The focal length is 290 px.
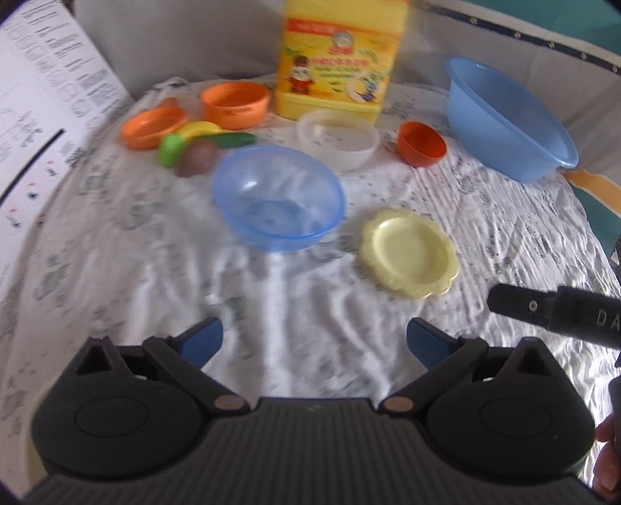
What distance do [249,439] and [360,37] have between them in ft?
1.227

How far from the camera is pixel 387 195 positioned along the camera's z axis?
0.301 meters

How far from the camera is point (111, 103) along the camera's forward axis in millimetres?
401

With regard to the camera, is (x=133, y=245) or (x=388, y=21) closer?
(x=133, y=245)

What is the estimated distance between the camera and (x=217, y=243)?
23.8 cm

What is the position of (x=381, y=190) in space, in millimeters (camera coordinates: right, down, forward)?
(74, -64, 304)

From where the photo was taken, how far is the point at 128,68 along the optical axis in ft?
1.350

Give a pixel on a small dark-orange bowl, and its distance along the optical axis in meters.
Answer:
(421,143), 0.342 meters

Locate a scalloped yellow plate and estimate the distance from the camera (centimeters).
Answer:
(408, 252), 25.8 centimeters

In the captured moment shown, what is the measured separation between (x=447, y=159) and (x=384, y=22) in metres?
0.205

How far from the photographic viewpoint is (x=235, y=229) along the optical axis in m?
0.206

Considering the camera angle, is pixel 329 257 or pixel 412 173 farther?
pixel 412 173

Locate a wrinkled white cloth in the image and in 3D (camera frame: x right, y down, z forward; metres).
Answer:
[271, 295], at (-0.031, 0.035, 0.214)

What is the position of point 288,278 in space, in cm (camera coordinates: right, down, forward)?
(-1.9, 2.3, 22.6)

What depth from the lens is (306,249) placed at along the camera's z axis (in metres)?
0.246

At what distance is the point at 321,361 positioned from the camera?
0.621ft

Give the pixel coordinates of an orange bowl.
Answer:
(234, 104)

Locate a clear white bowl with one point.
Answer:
(338, 138)

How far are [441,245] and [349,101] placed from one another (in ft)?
0.729

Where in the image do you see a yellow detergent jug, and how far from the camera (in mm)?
(336, 58), 297 mm

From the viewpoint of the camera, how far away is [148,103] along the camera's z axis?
370mm

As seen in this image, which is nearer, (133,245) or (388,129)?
(133,245)

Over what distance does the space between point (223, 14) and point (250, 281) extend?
18.21 inches
